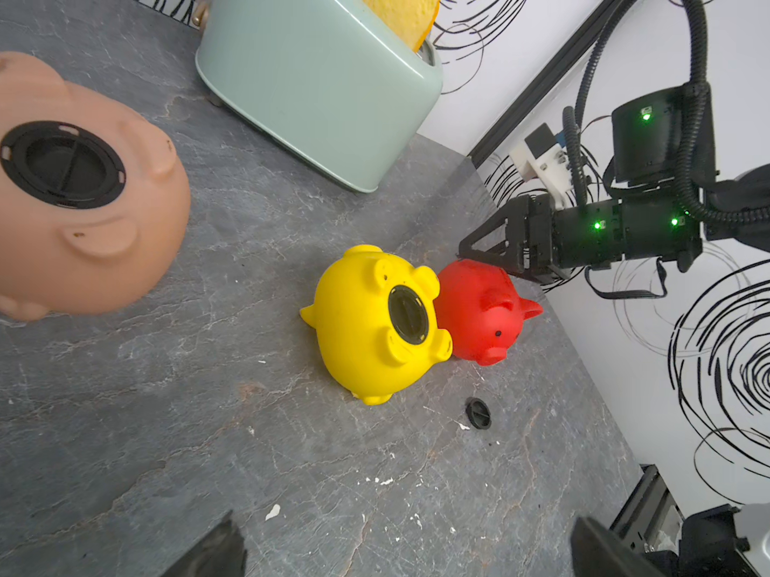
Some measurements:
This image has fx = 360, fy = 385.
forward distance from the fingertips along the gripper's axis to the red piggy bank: 28.1 cm
